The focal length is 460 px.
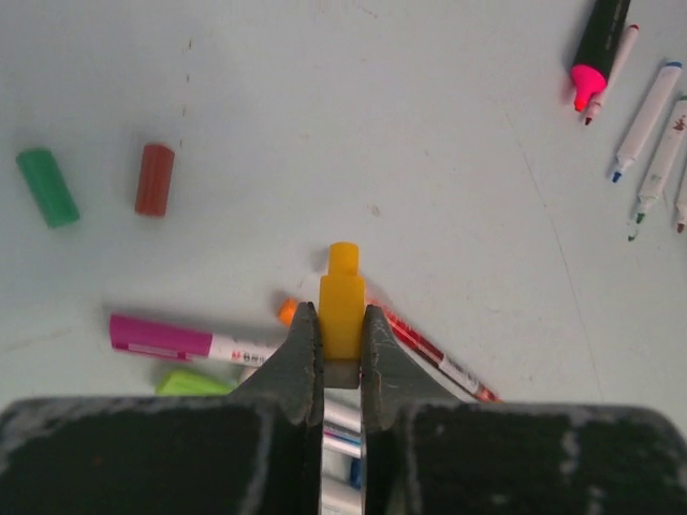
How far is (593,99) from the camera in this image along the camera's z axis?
30.2 cm

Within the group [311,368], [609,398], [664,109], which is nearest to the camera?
[311,368]

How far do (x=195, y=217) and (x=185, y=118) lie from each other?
0.147 ft

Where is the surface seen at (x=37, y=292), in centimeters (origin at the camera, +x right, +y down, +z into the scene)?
(-12.4, 1.4, 18.8)

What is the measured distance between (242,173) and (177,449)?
7.78 inches

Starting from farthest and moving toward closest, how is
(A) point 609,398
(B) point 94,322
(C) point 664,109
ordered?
(C) point 664,109
(A) point 609,398
(B) point 94,322

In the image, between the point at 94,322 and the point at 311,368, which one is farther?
the point at 94,322

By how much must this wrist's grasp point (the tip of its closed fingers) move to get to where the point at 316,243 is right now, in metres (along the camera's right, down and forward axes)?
(-0.014, -0.025, 0.083)

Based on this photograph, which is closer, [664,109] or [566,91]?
[566,91]

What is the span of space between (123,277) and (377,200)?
12.8 cm

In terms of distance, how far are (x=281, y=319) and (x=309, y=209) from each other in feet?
0.183

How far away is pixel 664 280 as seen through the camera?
33.5cm

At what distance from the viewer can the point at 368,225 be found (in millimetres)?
244

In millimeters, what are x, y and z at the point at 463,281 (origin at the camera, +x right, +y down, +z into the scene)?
(69, 14, 266)

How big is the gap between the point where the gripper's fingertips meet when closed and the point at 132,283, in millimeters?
106

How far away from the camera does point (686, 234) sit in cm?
34.6

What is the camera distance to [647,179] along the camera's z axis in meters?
0.324

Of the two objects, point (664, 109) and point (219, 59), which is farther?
point (664, 109)

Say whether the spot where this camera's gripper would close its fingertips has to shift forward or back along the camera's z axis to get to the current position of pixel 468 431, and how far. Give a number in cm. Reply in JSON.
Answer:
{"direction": "back", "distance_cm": 11.6}

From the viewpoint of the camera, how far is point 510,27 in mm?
282

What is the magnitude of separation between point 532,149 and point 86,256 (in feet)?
0.836

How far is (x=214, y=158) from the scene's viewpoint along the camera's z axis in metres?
0.215

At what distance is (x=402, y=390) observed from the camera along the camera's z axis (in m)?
0.080

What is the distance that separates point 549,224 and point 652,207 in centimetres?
10.2

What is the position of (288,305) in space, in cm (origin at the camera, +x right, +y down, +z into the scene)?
(-2.6, 2.3, 22.0)

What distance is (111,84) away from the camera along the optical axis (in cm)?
19.9

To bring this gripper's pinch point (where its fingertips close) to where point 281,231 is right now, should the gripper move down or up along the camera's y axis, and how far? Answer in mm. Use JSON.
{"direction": "up", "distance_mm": 31}
